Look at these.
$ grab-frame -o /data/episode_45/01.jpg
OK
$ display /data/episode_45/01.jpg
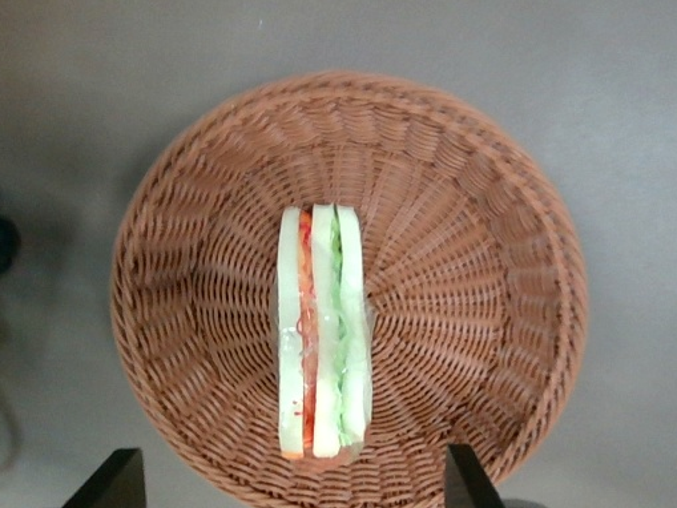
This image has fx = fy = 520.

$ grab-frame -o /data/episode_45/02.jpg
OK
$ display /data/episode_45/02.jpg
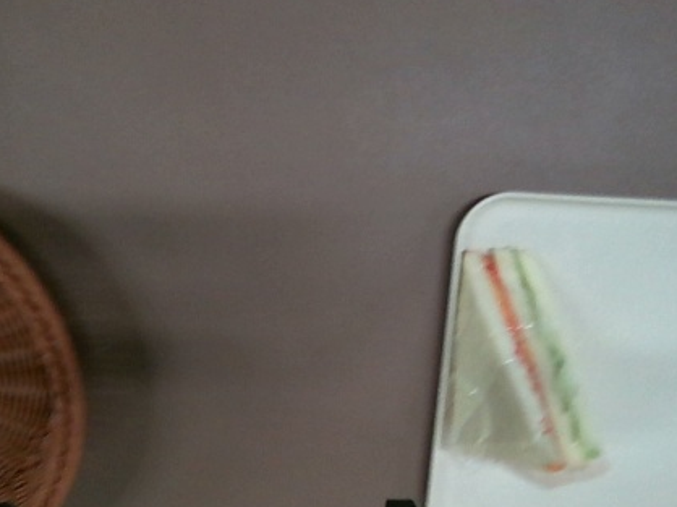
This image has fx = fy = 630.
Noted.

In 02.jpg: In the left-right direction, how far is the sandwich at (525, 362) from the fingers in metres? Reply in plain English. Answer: To line the gripper up with the sandwich at (525, 362), it needs to move 0.179 m right.
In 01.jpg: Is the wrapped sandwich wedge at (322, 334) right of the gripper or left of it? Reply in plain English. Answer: Relative to my fingers, the wrapped sandwich wedge at (322, 334) is on my left.
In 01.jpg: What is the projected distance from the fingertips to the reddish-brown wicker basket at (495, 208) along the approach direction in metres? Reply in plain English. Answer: In the gripper's forward direction, the gap from the tips to the reddish-brown wicker basket at (495, 208) measures 0.170 m.
